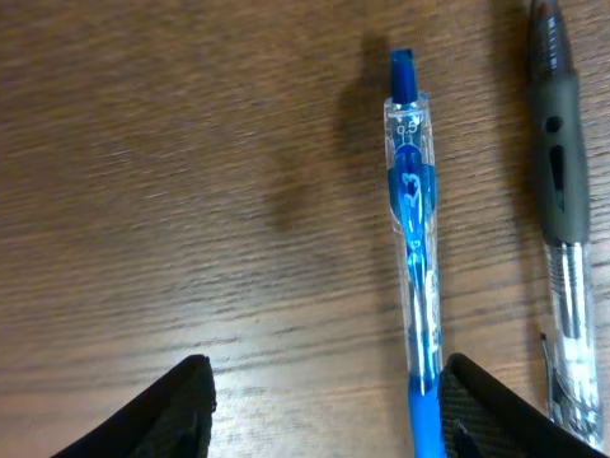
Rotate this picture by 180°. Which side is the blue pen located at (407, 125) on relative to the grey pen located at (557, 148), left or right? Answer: right
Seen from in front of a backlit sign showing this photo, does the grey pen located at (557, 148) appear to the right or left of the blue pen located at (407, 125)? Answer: right
